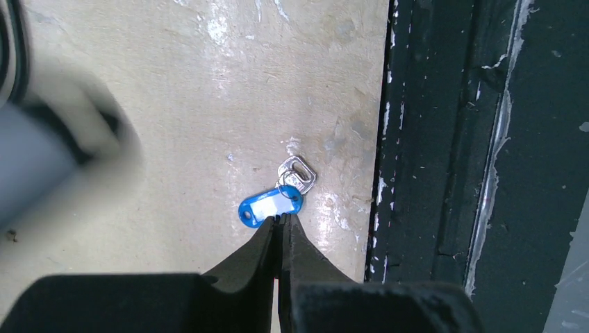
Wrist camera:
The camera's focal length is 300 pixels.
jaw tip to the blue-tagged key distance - 6 cm
